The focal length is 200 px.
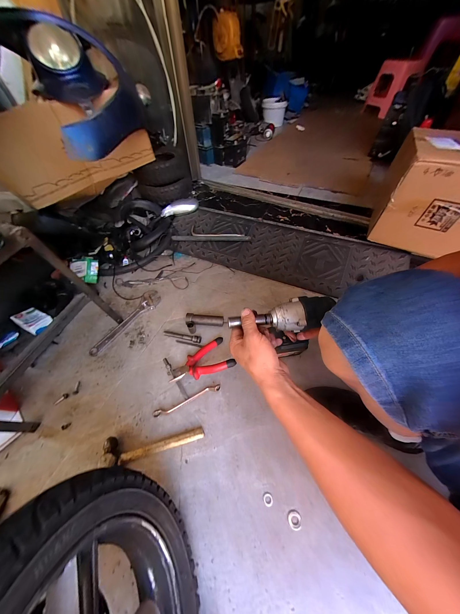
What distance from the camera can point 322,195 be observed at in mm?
1006

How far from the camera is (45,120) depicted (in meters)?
0.626

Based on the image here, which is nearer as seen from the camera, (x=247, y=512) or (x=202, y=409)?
(x=247, y=512)

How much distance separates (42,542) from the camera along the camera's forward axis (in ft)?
0.678

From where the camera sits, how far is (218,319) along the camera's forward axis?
2.167 ft

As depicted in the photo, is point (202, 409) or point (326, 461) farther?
point (202, 409)

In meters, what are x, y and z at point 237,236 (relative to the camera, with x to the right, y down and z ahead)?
(0.031, -0.305, 0.867)

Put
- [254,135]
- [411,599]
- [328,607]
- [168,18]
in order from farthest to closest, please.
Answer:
1. [254,135]
2. [168,18]
3. [328,607]
4. [411,599]

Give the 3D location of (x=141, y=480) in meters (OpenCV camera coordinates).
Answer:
(-0.149, 0.292, 0.336)

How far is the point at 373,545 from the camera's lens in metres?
0.165

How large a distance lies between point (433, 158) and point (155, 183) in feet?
3.379

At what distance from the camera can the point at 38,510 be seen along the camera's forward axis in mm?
221

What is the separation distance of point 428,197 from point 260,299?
584 millimetres

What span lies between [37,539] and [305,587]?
1.476ft

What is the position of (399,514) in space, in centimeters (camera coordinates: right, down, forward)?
(14.1, 17.3, 16.7)

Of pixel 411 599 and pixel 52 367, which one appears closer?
pixel 411 599

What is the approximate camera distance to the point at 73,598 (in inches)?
8.80

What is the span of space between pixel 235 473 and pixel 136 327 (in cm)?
50.9

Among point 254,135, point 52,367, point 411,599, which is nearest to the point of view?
point 411,599

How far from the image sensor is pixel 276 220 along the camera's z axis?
0.899 m

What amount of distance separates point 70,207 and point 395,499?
125.1 centimetres

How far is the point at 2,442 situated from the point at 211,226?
0.955 metres

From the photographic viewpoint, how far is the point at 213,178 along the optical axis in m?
1.188
